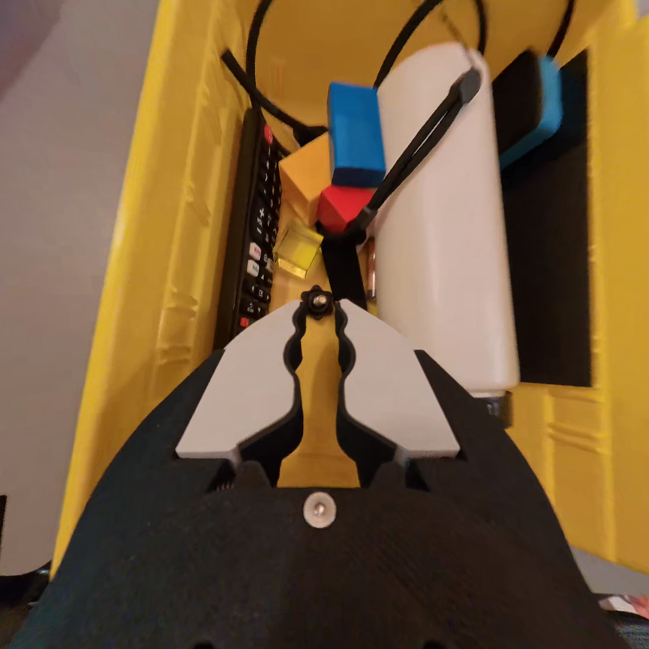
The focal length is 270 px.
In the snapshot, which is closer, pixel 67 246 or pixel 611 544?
pixel 611 544

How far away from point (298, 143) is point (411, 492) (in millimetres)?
227

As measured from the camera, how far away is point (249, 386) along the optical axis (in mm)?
80

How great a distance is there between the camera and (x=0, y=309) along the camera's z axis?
0.161 m

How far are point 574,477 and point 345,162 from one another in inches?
7.86

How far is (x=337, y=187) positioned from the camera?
0.161 metres

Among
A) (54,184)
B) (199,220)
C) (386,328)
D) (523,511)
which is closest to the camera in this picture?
(523,511)

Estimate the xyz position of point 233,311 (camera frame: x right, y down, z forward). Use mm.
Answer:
(-48, -7, 143)

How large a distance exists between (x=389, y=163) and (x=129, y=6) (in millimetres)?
227

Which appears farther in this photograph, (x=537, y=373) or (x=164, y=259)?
(x=537, y=373)

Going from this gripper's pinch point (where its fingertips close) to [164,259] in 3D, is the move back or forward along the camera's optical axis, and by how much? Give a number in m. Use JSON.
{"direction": "back", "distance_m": 0.039}

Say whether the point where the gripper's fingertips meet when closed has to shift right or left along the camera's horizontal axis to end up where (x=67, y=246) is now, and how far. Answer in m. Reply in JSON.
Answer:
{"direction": "left", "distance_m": 0.159}

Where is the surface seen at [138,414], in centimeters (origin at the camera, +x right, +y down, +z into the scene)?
(-6.6, 3.2, 9.7)

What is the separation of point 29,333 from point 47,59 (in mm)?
186

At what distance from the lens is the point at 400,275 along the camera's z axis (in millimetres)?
147

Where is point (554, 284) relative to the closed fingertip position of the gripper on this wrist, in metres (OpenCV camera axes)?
(0.130, -0.013, 0.007)

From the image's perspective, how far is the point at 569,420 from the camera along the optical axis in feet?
0.459

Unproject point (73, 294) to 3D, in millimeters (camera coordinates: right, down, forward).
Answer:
(-154, -18, 167)

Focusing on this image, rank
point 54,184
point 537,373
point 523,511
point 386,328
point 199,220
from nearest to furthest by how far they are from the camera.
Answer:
point 523,511 → point 386,328 → point 199,220 → point 537,373 → point 54,184

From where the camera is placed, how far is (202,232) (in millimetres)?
133

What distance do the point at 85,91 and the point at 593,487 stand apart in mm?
376

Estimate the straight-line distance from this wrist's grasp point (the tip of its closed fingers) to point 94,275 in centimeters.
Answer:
14.6

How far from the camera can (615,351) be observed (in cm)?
12.6

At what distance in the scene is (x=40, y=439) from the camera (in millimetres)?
155

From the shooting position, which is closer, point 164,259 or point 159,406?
point 159,406

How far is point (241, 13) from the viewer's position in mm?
154

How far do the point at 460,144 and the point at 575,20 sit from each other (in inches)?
4.06
